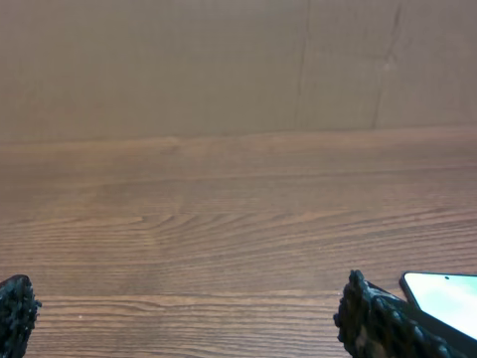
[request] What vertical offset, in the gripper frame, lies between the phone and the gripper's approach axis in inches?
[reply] down: 5.3 inches
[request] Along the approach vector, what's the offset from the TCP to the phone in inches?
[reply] 4.9 inches
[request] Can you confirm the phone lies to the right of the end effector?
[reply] yes
